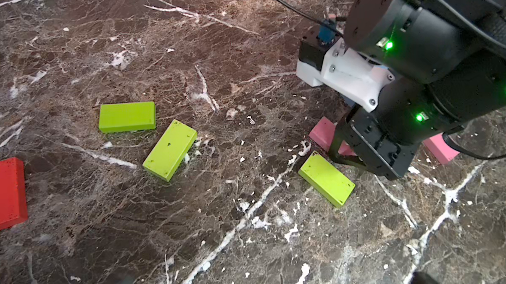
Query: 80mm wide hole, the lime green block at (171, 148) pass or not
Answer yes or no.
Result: Yes
